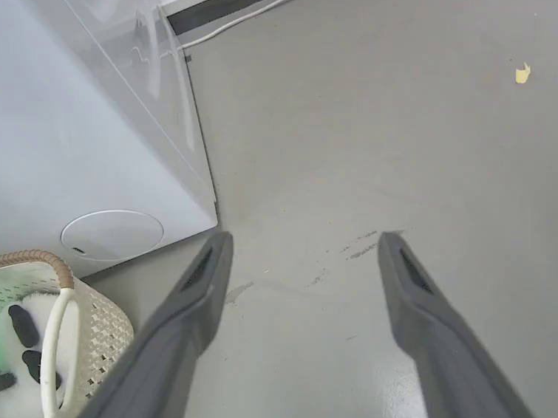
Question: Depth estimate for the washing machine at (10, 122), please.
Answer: 28.8 cm

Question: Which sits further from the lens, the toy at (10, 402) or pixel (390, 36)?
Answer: Pixel (390, 36)

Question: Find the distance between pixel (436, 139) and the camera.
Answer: 51.3 cm

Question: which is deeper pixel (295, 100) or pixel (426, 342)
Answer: Pixel (295, 100)

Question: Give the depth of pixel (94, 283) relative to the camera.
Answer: 51.9 cm

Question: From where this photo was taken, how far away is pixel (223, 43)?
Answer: 75.0 cm

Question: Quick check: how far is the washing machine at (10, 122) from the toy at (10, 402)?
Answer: 28.4 cm

